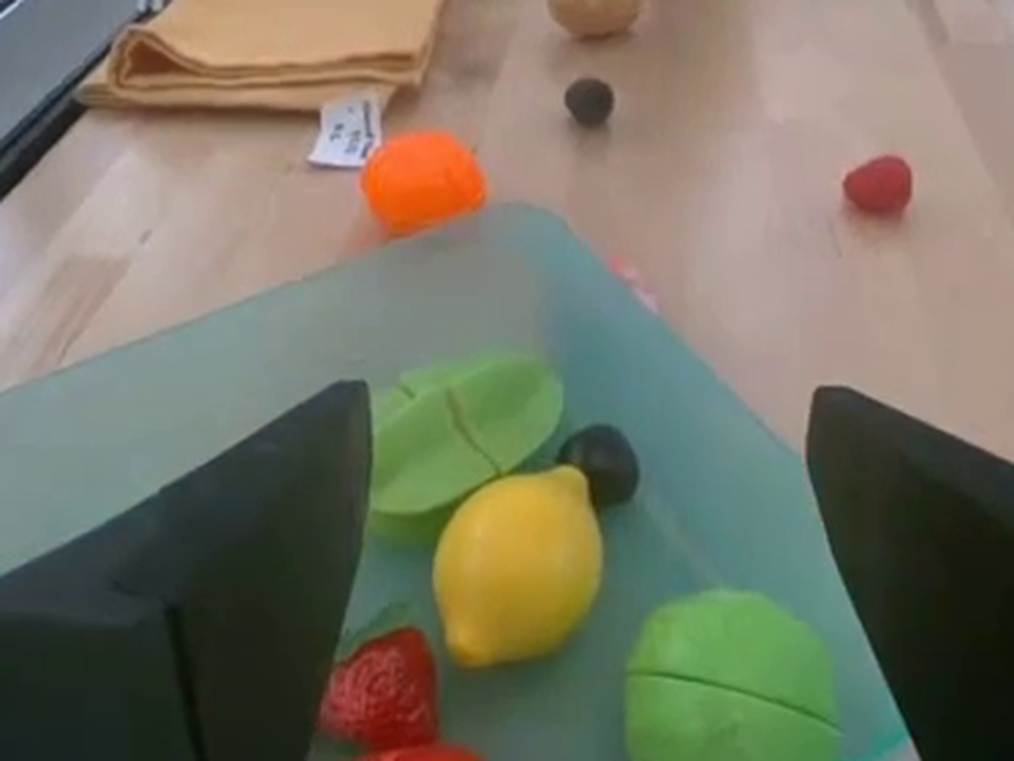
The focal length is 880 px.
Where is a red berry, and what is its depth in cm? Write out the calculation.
Position in the image: (879, 183)
Edge pixels: (844, 184), (912, 184)
Apparent size = 912 − 844 = 68 px
Physical size ≈ 2.7 cm
Distance = focal length × physical size / apparent size = 880 × 2.7 / 68 = 34.9 cm
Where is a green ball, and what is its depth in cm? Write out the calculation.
Position in the image: (732, 718)
Edge pixels: (626, 686), (833, 686)
Apparent size = 833 − 626 = 207 px
Physical size ≈ 4.5 cm
Distance = focal length × physical size / apparent size = 880 × 4.5 / 207 = 19.1 cm
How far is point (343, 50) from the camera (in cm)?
47.2
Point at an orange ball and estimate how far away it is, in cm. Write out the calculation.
Position in the image: (425, 186)
Edge pixels: (369, 199), (473, 160)
Apparent size = √((473 − 369)² + (199 − 160)²) = 111 px
Physical size ≈ 4.7 cm
Distance = focal length × physical size / apparent size = 880 × 4.7 / 111 = 37.3 cm
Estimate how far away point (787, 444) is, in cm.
28.1
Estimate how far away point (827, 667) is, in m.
0.191
